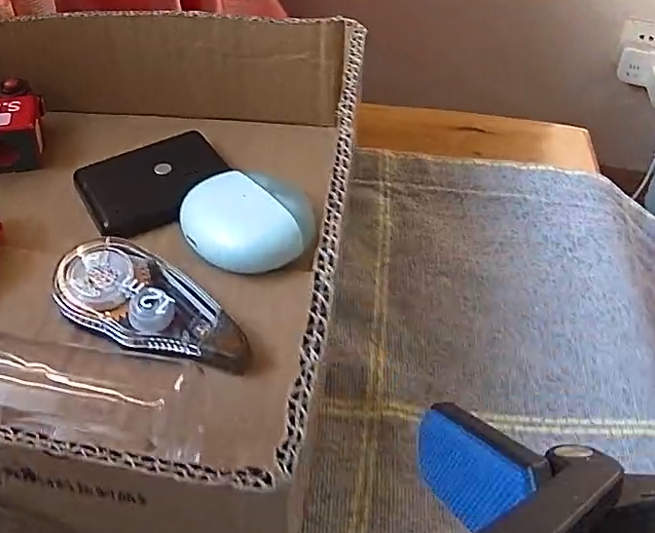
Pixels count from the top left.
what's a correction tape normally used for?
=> covering up writing mistakes
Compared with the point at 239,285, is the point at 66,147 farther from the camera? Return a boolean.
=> True
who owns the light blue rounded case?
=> Can't tell who owns it from a photo.
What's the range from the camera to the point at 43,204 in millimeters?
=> 325
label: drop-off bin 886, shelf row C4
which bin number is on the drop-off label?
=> The label says bin 886.
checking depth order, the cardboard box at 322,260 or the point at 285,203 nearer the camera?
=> cardboard box at 322,260
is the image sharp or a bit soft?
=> It's a bit soft, with fine details and small text smeared.
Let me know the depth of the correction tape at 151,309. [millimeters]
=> 257
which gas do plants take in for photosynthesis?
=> carbon dioxide
